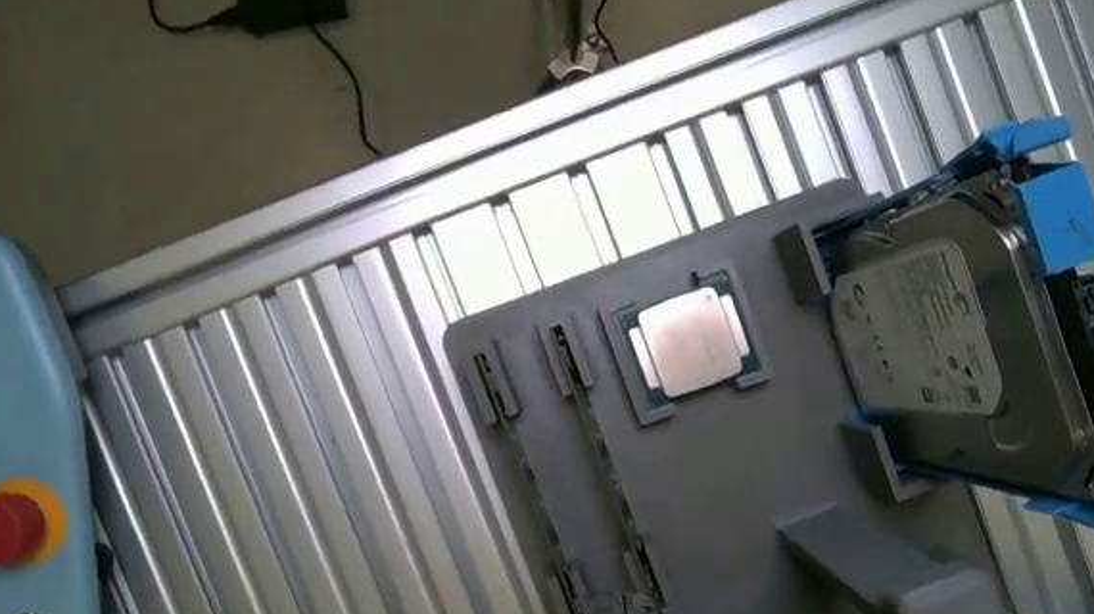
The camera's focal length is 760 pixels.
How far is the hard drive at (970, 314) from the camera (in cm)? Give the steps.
Actual size ≈ 10.1 cm
Opposite edges: (931, 194), (1030, 492)
Size in pixels = sqrt((1030 - 931)^2 + (492 - 194)^2) = 314 px
Distance from the camera = focal length * actual size / size in pixels = 760 * 10.1 / 314 = 24.4 cm
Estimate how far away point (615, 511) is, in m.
0.356
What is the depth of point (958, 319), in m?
0.243
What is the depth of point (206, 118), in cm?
120.2
